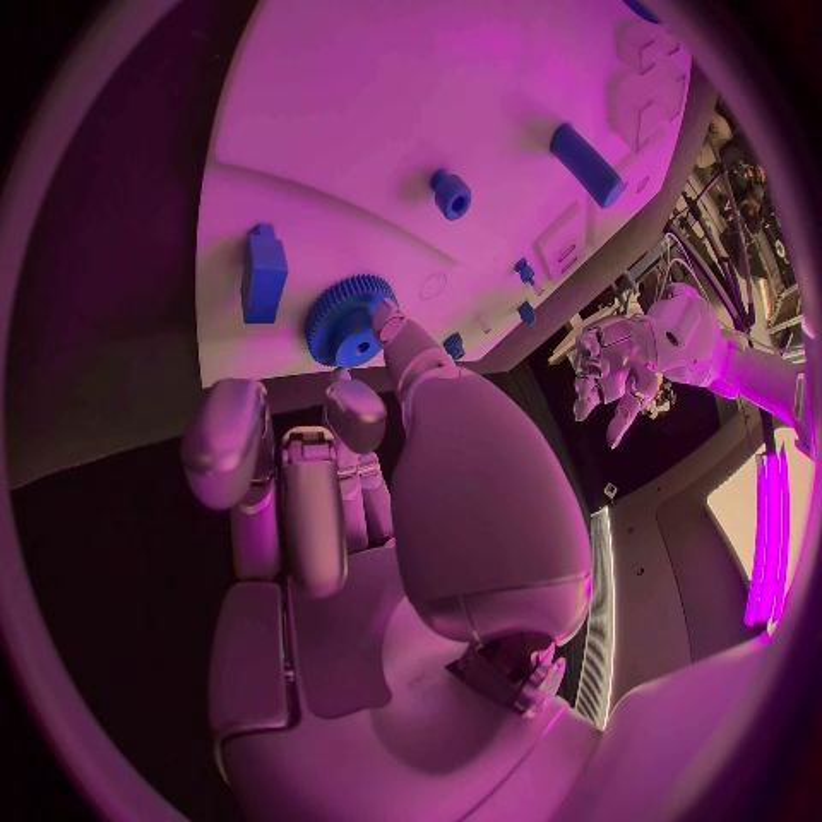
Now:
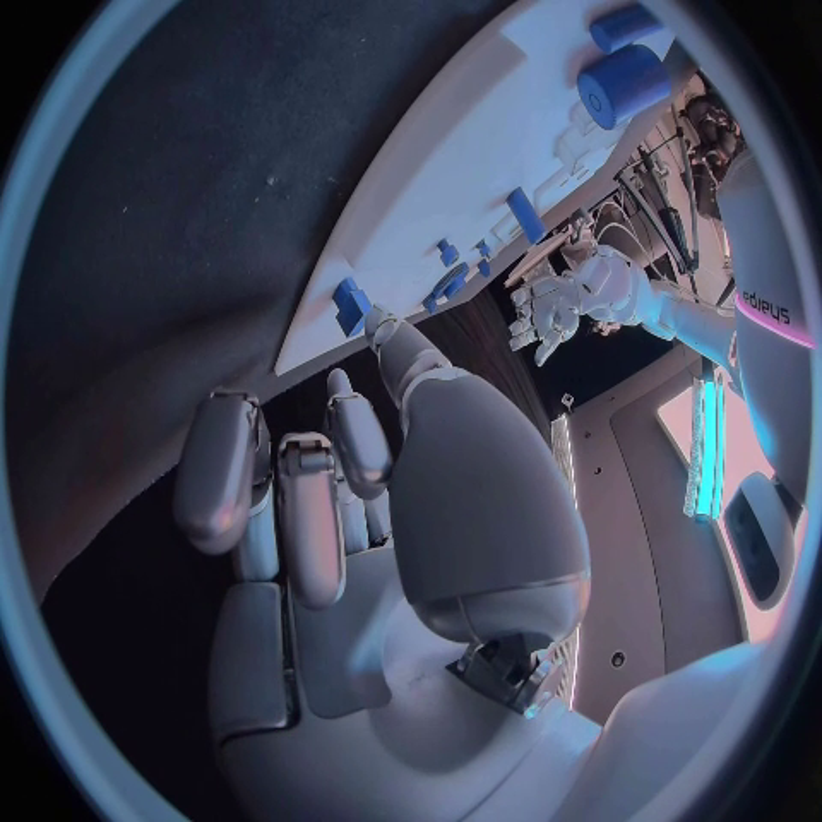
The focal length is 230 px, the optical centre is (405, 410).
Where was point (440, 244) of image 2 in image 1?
[435, 176]
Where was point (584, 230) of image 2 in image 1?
[632, 303]
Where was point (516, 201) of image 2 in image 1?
[564, 139]
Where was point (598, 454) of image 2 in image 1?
[641, 552]
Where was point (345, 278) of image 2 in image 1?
[258, 226]
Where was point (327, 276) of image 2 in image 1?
[220, 212]
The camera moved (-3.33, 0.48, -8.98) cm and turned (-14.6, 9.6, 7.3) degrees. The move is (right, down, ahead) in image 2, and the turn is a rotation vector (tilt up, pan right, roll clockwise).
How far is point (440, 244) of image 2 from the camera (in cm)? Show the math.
Same point in image 1: (435, 176)
Lens distortion: too large to triangulate
Depth by eye ≈ 14.0 cm
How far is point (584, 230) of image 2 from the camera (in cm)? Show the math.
Same point in image 1: (632, 303)
Lens distortion: too large to triangulate
Depth by eye ≈ 105.9 cm
